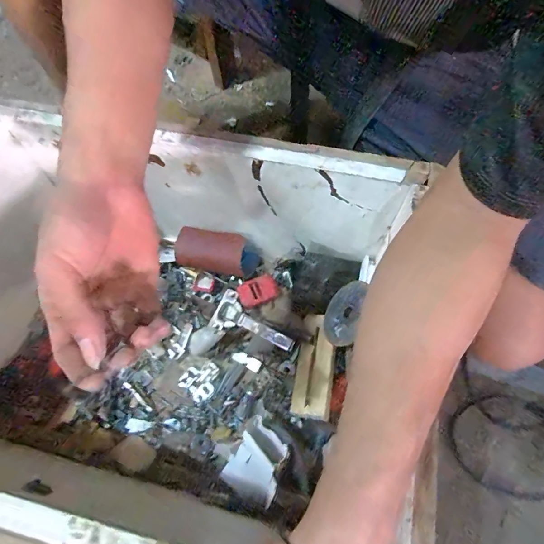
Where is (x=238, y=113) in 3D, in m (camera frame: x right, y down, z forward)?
(-0.071, -0.341, 0.764)

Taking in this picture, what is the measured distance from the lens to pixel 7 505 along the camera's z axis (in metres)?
0.231

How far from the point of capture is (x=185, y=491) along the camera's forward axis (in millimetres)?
409

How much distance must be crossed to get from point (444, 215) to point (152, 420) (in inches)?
16.47

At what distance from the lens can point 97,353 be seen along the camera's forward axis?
0.698 feet

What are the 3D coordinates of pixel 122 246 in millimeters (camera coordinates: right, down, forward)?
(-102, -17, 242)

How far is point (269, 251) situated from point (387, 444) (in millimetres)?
351

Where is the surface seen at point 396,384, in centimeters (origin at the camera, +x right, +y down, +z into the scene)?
(7.5, 6.8, 21.6)

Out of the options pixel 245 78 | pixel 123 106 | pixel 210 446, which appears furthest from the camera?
pixel 245 78

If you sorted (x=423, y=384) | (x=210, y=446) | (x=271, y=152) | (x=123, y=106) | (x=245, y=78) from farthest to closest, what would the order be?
1. (x=245, y=78)
2. (x=210, y=446)
3. (x=271, y=152)
4. (x=123, y=106)
5. (x=423, y=384)

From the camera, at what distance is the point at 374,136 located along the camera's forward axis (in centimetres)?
41.1

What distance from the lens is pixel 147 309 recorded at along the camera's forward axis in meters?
0.264

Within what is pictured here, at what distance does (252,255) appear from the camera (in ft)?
1.724

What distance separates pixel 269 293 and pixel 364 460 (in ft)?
1.029

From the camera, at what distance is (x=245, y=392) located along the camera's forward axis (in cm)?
47.5

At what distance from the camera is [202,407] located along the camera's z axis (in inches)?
18.41

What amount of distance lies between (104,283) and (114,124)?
110 mm

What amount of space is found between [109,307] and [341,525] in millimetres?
197

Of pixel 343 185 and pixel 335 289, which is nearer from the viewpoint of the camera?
pixel 343 185

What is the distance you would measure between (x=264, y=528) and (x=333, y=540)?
225mm

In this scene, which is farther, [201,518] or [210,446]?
[210,446]

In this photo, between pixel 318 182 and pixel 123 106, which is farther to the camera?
pixel 318 182

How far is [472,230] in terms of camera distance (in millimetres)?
235
